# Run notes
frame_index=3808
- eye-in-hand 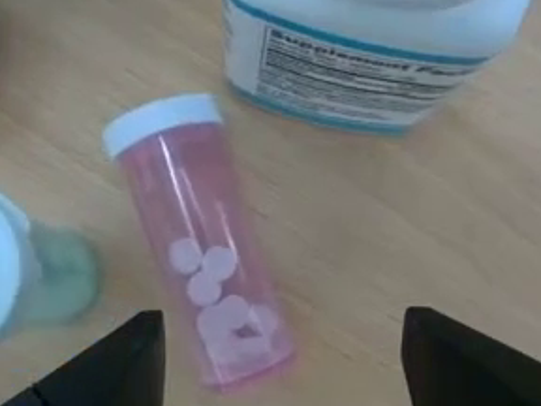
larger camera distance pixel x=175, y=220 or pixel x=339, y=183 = pixel x=339, y=183
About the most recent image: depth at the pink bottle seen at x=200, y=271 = 13.3 cm
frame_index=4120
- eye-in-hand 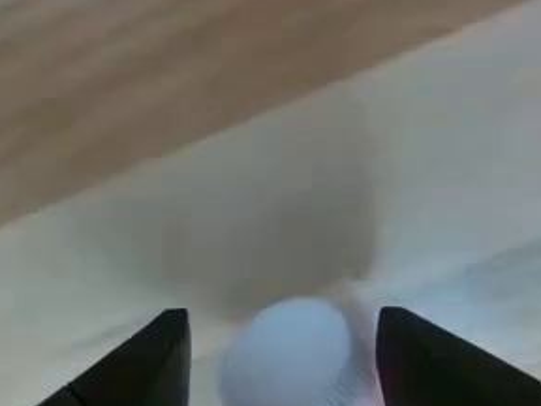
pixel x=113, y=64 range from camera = 8.5 cm
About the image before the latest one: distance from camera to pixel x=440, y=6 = 8.7 cm
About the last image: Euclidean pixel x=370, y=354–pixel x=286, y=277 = 2.5 cm
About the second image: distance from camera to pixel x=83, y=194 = 9.7 cm
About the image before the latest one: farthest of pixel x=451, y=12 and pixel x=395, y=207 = pixel x=395, y=207
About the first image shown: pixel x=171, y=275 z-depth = 13.6 cm
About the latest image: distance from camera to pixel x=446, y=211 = 10.6 cm
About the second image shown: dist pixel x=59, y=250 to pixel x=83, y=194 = 1.3 cm
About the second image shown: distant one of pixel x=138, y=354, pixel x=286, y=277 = pixel x=286, y=277
